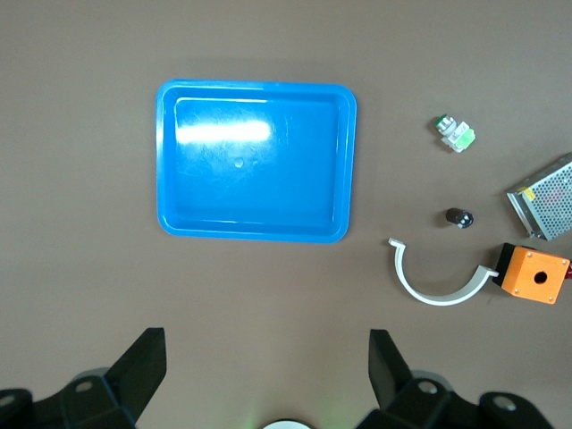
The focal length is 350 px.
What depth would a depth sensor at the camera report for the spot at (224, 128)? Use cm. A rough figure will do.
60
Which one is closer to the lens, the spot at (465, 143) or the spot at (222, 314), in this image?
spot at (465, 143)
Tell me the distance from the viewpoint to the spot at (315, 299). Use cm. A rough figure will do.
65
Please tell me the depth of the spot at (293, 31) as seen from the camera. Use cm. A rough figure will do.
57
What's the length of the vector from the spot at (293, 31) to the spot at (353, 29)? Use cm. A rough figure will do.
10
